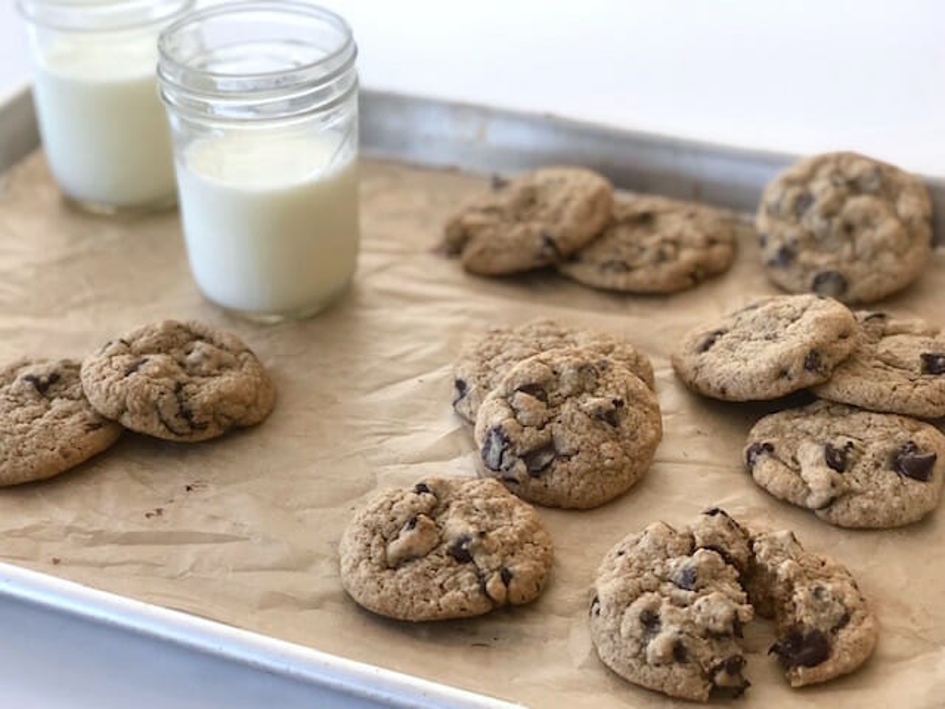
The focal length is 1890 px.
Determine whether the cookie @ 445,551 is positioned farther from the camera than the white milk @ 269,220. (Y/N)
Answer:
N
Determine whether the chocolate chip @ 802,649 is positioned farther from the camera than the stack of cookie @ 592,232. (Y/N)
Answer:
N
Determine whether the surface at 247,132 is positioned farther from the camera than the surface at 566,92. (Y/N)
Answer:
N
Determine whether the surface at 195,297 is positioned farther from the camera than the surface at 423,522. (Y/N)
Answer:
Y
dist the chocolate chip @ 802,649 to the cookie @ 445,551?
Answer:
~111 millimeters
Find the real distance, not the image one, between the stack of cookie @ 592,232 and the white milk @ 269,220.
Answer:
About 127 millimeters.
